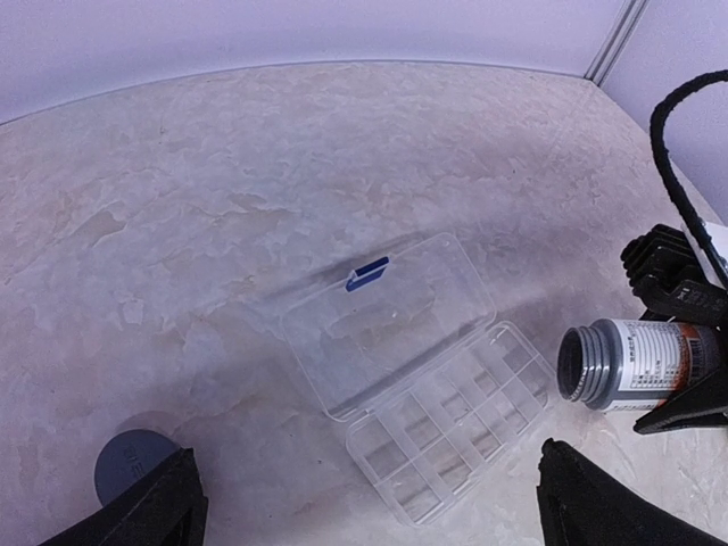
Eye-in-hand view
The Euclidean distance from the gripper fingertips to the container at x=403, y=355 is 143 millimetres.
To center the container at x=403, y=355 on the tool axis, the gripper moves 22 millimetres to the right and 60 millimetres down.
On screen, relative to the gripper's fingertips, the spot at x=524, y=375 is higher.
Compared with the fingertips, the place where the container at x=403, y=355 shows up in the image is higher.
